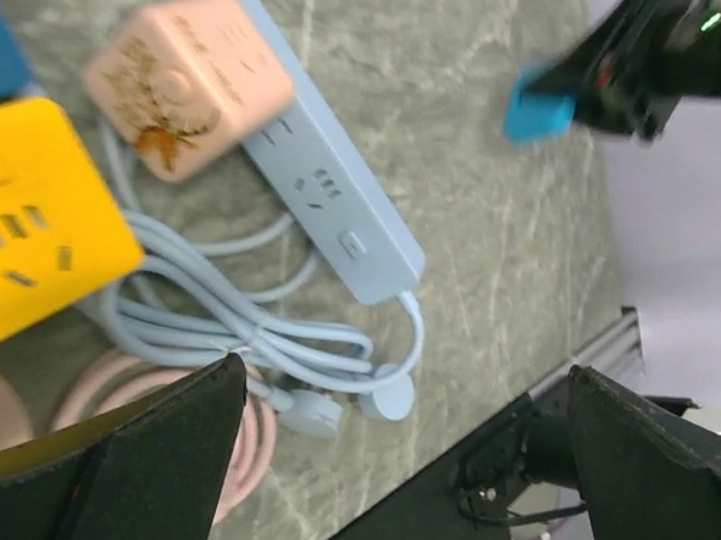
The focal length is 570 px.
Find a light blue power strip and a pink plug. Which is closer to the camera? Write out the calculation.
Light blue power strip: at (302, 151), depth: about 28.9 cm
Pink plug: at (187, 79), depth: about 21.8 cm
Depths: 21.8 < 28.9
Answer: pink plug
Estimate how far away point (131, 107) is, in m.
0.232
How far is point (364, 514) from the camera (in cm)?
39.0
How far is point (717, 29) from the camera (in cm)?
32.9
